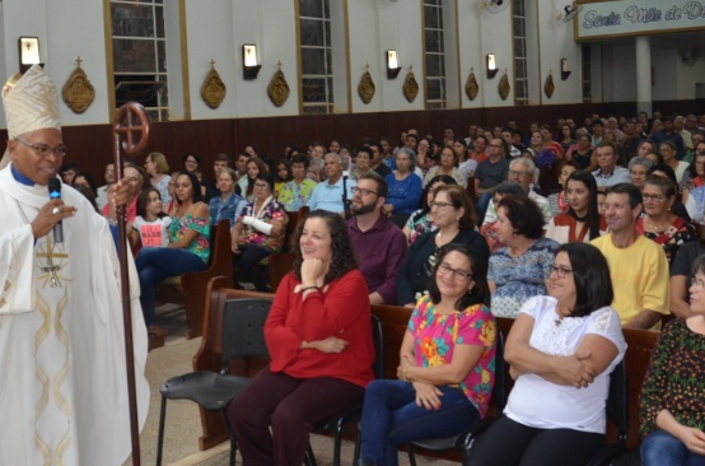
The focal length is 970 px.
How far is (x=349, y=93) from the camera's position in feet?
50.0

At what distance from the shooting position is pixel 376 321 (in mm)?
4219

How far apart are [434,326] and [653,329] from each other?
1.11 m

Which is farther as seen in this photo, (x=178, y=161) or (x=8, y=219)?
(x=178, y=161)

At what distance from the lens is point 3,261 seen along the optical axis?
334 centimetres

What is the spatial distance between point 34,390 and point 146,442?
1.58 m

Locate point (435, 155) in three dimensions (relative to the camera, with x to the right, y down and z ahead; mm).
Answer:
(996, -923, 11613)

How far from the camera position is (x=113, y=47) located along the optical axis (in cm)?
1195

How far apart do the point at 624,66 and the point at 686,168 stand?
51.3 feet

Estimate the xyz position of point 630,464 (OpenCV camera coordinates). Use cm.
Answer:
(92, 76, 328)

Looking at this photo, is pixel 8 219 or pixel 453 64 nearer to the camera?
pixel 8 219

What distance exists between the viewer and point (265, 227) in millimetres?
7205

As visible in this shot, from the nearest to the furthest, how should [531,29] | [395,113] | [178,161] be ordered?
1. [178,161]
2. [395,113]
3. [531,29]

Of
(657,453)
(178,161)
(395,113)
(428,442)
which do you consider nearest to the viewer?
(657,453)

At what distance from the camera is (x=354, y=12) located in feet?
50.0

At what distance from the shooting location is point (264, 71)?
13.7 meters

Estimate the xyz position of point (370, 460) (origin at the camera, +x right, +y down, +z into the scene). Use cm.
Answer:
(7, 83, 364)

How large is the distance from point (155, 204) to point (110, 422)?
356 cm

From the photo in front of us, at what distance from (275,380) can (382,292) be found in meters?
1.19

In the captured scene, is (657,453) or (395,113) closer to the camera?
(657,453)

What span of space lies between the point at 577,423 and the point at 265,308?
161cm

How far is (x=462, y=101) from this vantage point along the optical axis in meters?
18.1

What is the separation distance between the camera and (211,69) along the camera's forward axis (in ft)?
42.1
